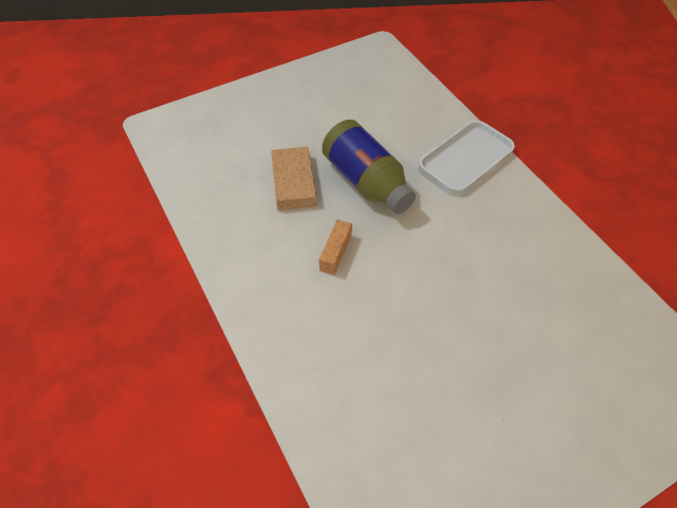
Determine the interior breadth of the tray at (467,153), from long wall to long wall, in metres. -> 0.061
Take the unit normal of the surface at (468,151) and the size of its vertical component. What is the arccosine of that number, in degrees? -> 0
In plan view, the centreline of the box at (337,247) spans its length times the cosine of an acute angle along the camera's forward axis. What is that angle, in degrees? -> 19
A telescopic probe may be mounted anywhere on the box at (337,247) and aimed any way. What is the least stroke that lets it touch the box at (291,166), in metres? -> 0.041
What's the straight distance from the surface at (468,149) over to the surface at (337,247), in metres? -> 0.223
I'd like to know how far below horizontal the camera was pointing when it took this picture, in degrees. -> 55
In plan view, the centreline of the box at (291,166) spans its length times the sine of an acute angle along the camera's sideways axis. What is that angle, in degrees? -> 8
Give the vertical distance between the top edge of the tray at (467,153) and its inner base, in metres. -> 0.008
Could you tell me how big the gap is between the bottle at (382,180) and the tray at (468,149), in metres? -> 0.035
